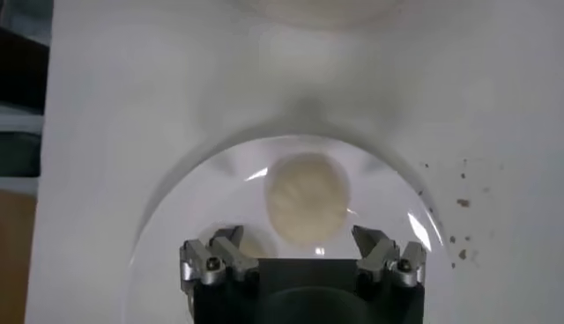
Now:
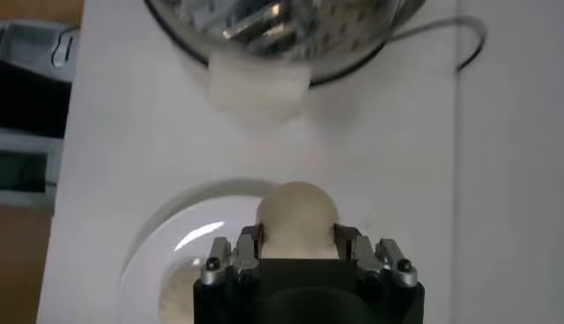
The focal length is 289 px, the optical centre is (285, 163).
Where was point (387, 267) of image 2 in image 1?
on the gripper
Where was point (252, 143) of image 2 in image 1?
[303, 57]
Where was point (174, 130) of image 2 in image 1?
[192, 45]
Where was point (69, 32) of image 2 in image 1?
out of view
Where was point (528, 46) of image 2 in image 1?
out of view
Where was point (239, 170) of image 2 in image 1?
[287, 95]
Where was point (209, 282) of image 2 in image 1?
on the gripper
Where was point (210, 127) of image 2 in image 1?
[242, 37]
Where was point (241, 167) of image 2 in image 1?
[291, 91]
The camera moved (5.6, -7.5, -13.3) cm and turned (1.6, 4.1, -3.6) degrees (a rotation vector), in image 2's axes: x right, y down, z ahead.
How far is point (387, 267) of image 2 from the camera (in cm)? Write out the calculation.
Match in image 1: it moves with the camera, so can't triangulate
Depth ≈ 16.0 cm
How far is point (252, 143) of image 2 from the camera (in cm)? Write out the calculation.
Match in image 1: (303, 57)
Lens distortion: small
Without the rotation = (303, 57) rotated by (-1.6, -4.1, 3.6) degrees = (289, 67)
Parallax in y = 67 − 143 = -76 px
Pixels from centre = 67 − 163 = -96 px
Depth = (focal length × move down − pixels from centre × move ahead) ÷ parallax = (289 × (-7.5) − (-96) × (-13.3)) ÷ (-76) = (-2167.5 − 1276.8) ÷ (-76) = -3444.3 ÷ (-76) = 45.3 cm
